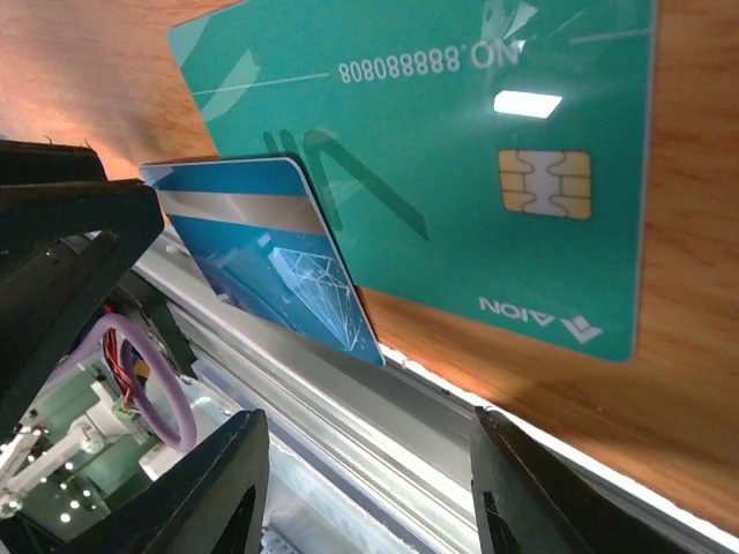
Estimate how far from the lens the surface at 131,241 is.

12.0 centimeters

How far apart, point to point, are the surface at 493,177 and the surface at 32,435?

134.6 centimeters

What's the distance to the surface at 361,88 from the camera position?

6.4 centimeters

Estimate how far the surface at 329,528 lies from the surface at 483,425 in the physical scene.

19.7 centimeters

